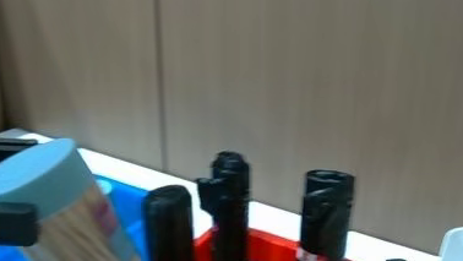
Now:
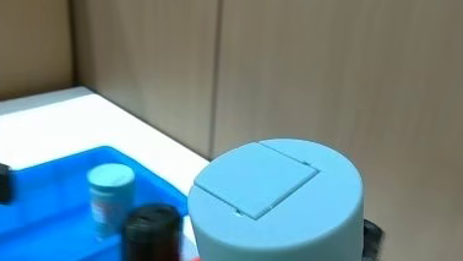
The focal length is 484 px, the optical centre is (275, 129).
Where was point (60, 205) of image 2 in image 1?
hidden
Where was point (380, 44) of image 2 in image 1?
[312, 39]
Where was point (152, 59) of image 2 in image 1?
[92, 88]
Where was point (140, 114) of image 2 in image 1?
[84, 144]
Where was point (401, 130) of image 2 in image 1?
[340, 108]
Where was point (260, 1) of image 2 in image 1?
[198, 18]
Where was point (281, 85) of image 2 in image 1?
[227, 89]
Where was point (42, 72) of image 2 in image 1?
out of view
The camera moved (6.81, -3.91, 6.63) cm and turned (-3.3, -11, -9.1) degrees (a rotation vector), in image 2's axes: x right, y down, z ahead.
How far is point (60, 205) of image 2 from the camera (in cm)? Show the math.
In image 1: hidden, so can't triangulate
Depth ~ 57.7 cm
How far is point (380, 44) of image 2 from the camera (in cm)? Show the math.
In image 1: (312, 39)
Lens distortion: small
With the camera's turn undone = (312, 39) rotated by (3.3, 11, 9.1) degrees = (426, 21)
Shift in x = 426 - 380 = 46 px
Pixels from centre = 426 - 275 = 151 px
Depth = (focal length * move right - pixels from centre * move ahead) / shift = (484 * 6.81 - 151 * 6.63) / 46 = (3296.04 - 1001.13) / 46 = 2294.91 / 46 = 49.9 cm
